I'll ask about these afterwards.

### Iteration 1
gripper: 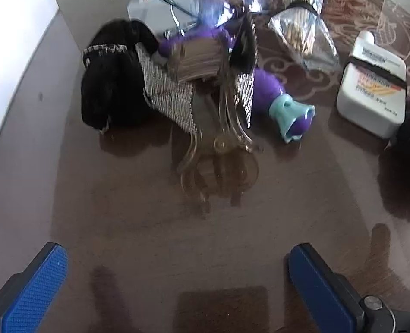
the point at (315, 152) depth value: 144 millimetres
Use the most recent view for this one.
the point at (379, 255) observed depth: 111 millimetres

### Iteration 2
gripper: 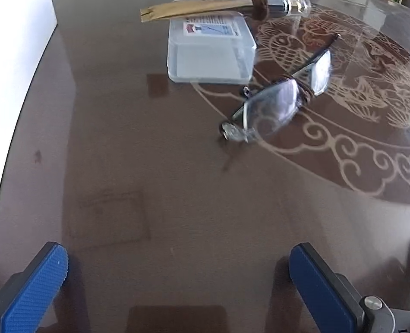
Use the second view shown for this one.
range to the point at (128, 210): 123 millimetres
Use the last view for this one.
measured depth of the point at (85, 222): 117 millimetres
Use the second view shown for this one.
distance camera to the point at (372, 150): 160 millimetres
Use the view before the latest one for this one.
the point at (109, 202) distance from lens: 137 millimetres
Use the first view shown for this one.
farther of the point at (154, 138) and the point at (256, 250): The point at (154, 138)
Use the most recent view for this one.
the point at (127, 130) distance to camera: 152 millimetres
